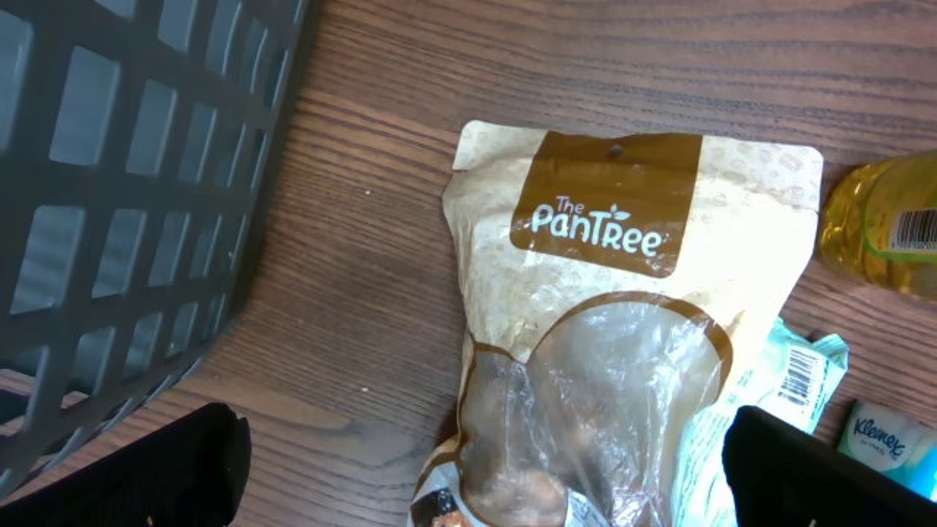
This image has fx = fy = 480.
Operator: How far does the hand have to reach forward to get level with the teal packet at 788,381, in mm? No need to be exact. Tell me briefly.
Robot: 100 millimetres more.
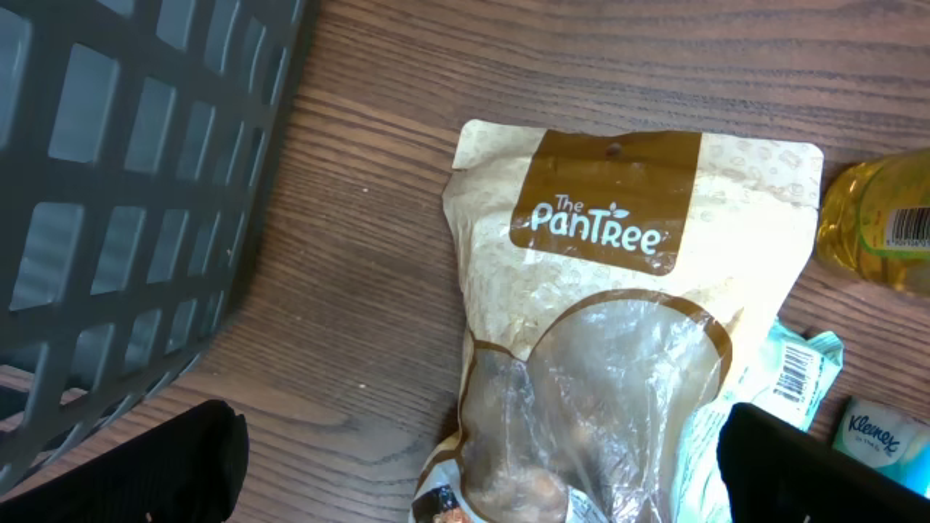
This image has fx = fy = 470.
Operator: How far does the hand have to reach forward to get level with the PanTree snack pouch at 634,234, in mm? No need to be exact. Tell me briefly.
Robot: 107 millimetres more.
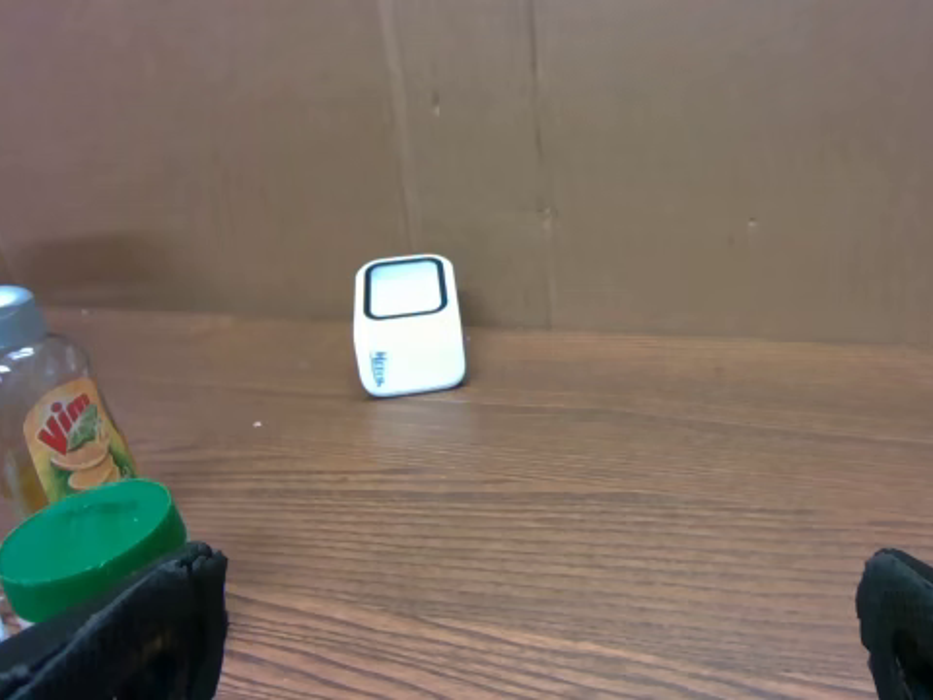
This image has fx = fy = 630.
Operator: How far does the hand have to reach forward to get level with the green-lidded jar at 100,535, in mm? No need to be exact. Tell me briefly.
Robot: 138 millimetres more.
